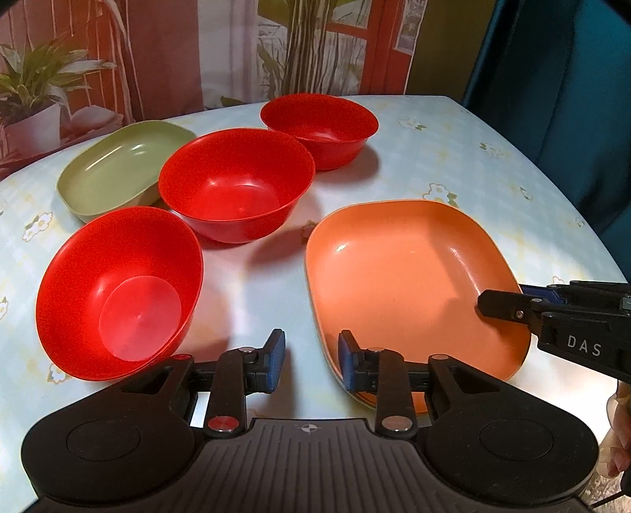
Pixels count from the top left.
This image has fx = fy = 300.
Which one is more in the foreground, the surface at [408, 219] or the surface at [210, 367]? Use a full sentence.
Of the surface at [408, 219] and the surface at [210, 367], the lower depth value goes to the surface at [210, 367].
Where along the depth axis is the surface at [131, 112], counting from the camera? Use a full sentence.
Measured from the camera, the surface at [131, 112] is 37.4 cm away.
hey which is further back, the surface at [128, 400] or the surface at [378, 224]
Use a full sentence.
Between the surface at [378, 224] and the surface at [128, 400], the one that lies farther from the camera is the surface at [378, 224].
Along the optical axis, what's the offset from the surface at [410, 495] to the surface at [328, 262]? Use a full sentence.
The depth of the surface at [328, 262] exceeds that of the surface at [410, 495] by 16.3 cm.
